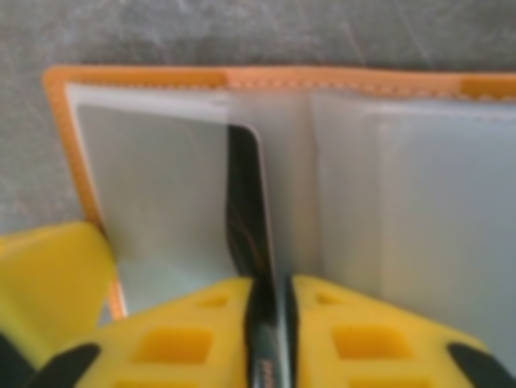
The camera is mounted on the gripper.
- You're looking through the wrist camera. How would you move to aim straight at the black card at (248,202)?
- 0.2 in to the left, 0.6 in up
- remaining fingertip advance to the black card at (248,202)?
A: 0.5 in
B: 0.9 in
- A
